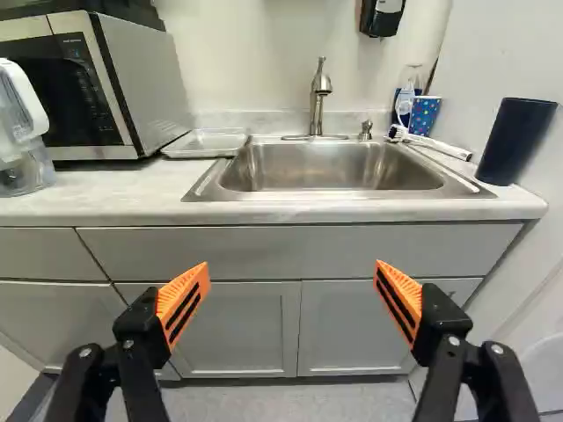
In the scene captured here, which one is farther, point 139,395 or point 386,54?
point 386,54

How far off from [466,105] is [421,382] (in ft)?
3.231

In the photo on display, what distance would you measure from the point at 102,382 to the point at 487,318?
74.1cm

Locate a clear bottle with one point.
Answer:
[406, 98]

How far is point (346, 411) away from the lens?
0.783m

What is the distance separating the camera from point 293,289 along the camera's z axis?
0.515 m

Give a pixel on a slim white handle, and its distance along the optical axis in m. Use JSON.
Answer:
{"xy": [438, 146], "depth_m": 0.655}

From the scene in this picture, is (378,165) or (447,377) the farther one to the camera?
(378,165)

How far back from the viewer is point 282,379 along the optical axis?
87.1 centimetres

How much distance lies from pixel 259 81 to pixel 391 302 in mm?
892

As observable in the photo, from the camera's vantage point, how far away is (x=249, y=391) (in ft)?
2.739

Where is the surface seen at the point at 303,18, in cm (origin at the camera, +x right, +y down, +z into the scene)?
(4.5, -67.7, 69.5)

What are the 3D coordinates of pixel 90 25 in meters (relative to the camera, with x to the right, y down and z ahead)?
(-0.382, -0.372, 0.378)

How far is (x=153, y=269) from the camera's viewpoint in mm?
465

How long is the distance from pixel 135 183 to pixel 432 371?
1.935ft

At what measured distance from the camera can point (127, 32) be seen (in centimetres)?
46.7

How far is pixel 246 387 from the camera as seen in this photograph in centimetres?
84.7

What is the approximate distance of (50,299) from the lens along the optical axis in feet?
1.703

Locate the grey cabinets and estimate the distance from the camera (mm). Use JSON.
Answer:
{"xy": [237, 325], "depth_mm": 604}

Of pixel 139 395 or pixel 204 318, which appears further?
pixel 204 318
